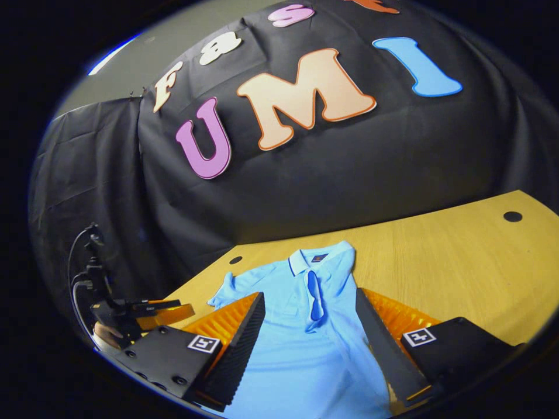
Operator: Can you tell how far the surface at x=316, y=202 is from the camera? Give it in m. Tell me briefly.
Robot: In this image, the depth of the surface at x=316, y=202 is roughly 0.542 m.
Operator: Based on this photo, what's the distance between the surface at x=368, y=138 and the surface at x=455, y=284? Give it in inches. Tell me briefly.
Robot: Straight-line distance, the surface at x=368, y=138 to the surface at x=455, y=284: 16.4 in.
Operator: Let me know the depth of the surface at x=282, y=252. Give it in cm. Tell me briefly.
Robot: Seen from the camera, the surface at x=282, y=252 lies at a depth of 54.8 cm.
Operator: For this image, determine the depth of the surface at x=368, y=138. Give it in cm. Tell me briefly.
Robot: In camera coordinates, the surface at x=368, y=138 has a depth of 40.2 cm.
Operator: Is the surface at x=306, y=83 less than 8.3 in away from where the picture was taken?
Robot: no
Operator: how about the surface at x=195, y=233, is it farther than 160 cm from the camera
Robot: no
